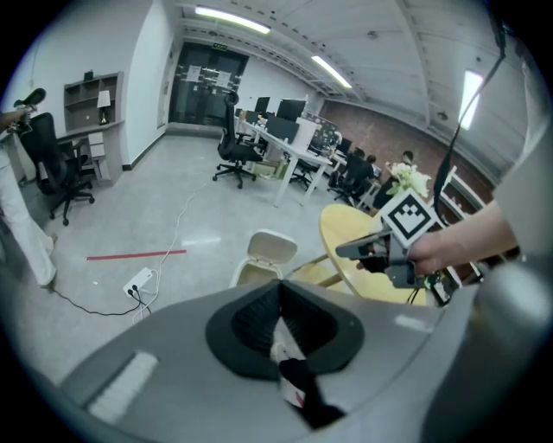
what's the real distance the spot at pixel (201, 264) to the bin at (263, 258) 1.9ft
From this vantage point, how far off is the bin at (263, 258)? 1.9ft
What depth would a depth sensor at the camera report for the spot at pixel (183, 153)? 6.6ft
